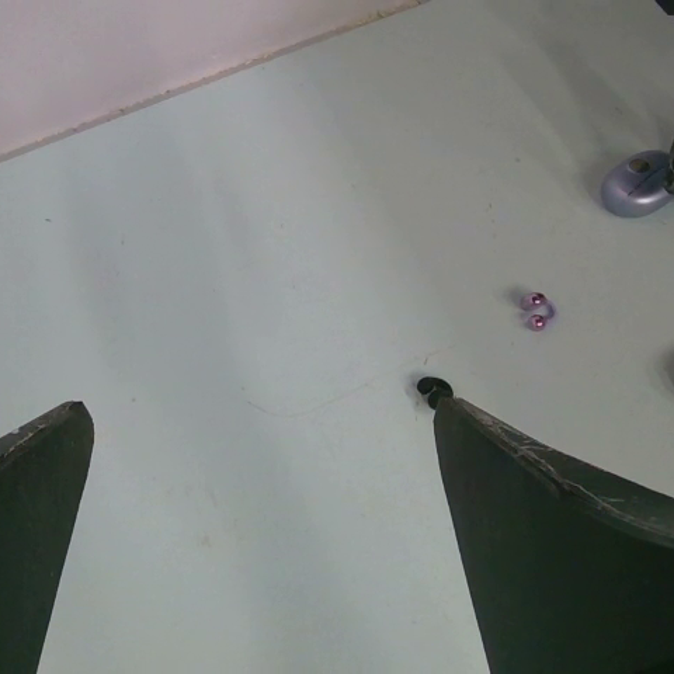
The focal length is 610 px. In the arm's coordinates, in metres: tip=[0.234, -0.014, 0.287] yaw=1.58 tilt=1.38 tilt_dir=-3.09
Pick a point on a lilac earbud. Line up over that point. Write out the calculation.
Lilac earbud: pixel (537, 305)
Where the gripper would land: (353, 574)
Error right in the picture ≈ 0.151 m
Error up in the picture ≈ 0.184 m
Picture right, in the arm's axes = (cos(yaw), sin(yaw)) = (cos(1.58), sin(1.58)) = (-0.009, 1.000)
Picture up, in the arm's axes = (-sin(yaw), cos(yaw)) = (-1.000, -0.009)
Move = error right · picture right + error up · picture up = 0.151 · (-0.009, 1.000) + 0.184 · (-1.000, -0.009) = (-0.185, 0.149) m
Target = tip + move = (0.234, -0.014) + (-0.185, 0.149) = (0.049, 0.135) m
Length of the move = √((-0.185)² + 0.149²) = 0.238 m
Lined up to begin with (within 0.02 m)? 0.238 ≥ 0.02, so no
